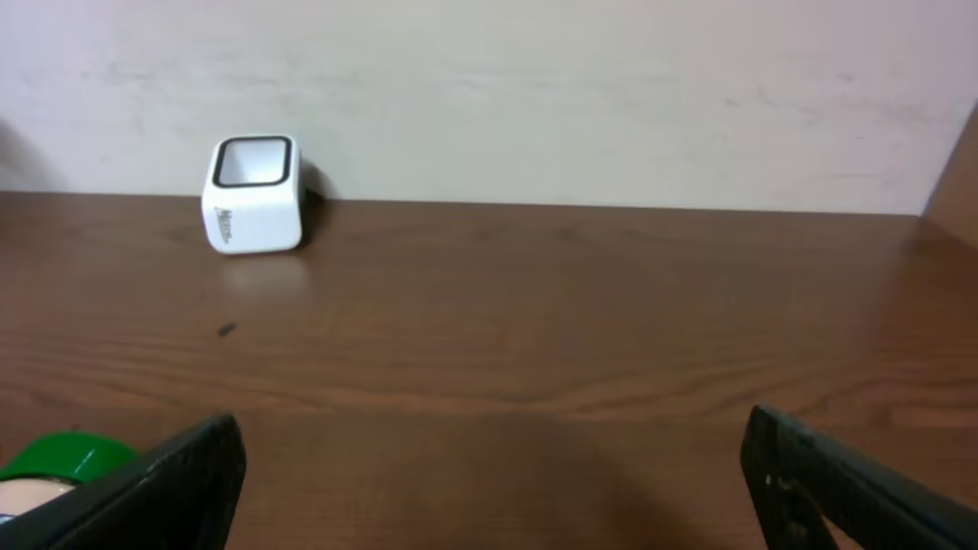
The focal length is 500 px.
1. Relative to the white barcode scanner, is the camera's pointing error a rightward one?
yes
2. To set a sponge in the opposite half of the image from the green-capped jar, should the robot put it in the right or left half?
right
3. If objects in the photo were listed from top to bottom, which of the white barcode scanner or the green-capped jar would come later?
the green-capped jar
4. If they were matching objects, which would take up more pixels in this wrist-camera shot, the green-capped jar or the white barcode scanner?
the green-capped jar
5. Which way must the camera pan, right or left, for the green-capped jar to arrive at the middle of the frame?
left
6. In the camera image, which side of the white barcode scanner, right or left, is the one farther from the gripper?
left
